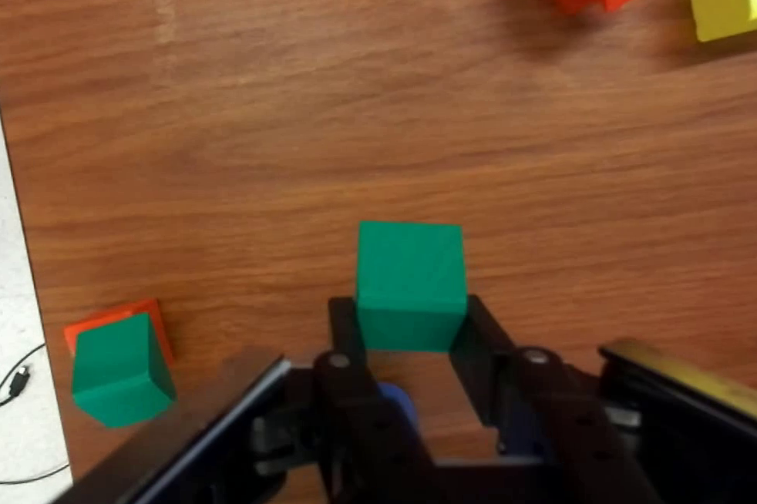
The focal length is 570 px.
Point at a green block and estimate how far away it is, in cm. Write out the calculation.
Position in the image: (409, 255)
Endpoints: (409, 350), (414, 223)
Apparent span = sqrt((414 - 409)**2 + (350 - 223)**2) = 127 px
Physical span ~ 4.2 cm
Depth = focal length * physical span / apparent span = 570 * 4.2 / 127 = 18.9 cm
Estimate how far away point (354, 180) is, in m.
0.24
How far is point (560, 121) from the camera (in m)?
0.23
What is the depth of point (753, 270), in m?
0.23
